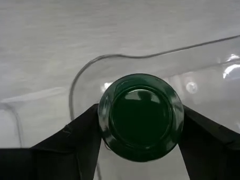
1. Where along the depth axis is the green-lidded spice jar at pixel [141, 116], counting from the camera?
82 mm
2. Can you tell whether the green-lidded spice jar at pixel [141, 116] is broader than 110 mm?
no
